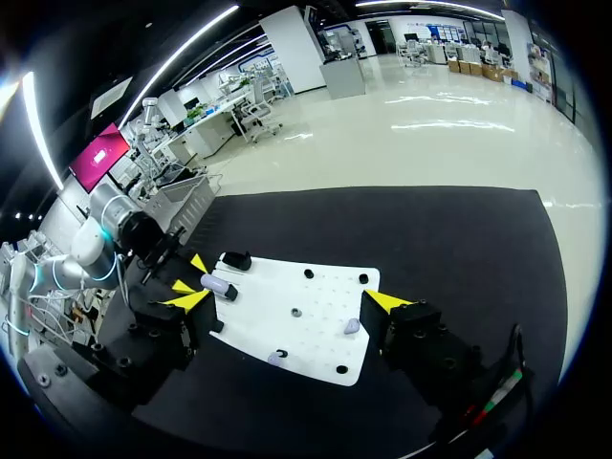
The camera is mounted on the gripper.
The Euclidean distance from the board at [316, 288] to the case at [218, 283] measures 15 cm.
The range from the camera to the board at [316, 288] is 27 cm.
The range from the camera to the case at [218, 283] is 29 cm.
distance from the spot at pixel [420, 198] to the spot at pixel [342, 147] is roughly 188 cm
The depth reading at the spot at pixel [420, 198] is 30 cm.
